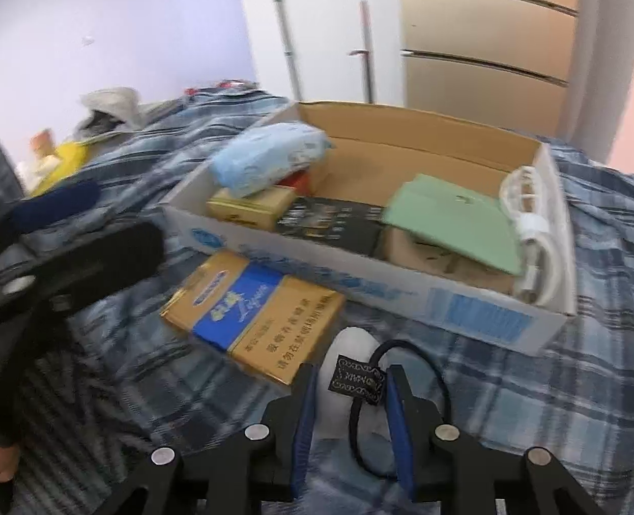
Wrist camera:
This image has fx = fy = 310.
(1) Which of these two is further from the camera: pixel (544,251), pixel (208,79)?
Solution: pixel (208,79)
(2) At which pixel can you see a cardboard box, and how far away, in centimeters?
Solution: (480,310), 12 cm
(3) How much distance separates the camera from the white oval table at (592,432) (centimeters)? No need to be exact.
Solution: no white oval table in view
